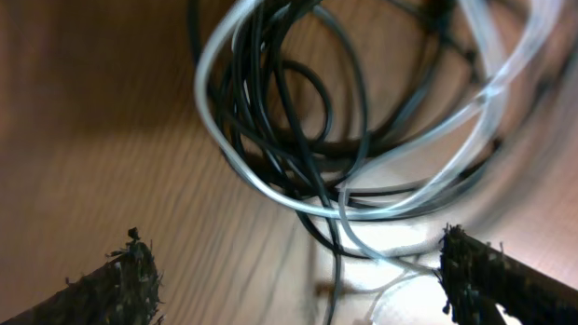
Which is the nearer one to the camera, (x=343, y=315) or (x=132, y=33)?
(x=132, y=33)

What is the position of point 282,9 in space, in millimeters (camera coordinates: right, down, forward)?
(-4, -78, 153)

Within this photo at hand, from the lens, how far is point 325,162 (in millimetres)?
172

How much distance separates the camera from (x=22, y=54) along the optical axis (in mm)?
143

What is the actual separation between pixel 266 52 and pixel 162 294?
14.8 cm

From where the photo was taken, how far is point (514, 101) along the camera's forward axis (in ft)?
0.594

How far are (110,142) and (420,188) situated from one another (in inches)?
6.96

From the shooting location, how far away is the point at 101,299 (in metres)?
0.077

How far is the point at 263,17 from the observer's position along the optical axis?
0.501ft

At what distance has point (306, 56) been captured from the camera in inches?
6.32

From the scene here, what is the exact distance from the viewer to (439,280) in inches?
7.78

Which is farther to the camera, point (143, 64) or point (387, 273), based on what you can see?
point (387, 273)

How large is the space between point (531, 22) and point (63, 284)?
0.998ft

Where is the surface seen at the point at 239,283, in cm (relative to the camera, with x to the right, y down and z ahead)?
(-2.9, 7.2, 17.9)

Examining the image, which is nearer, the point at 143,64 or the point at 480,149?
the point at 143,64

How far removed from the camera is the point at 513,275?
68mm

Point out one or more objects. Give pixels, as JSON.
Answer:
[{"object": "white cord", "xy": [273, 195]}, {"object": "cables", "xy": [302, 133]}]

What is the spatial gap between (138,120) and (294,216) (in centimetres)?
9.9
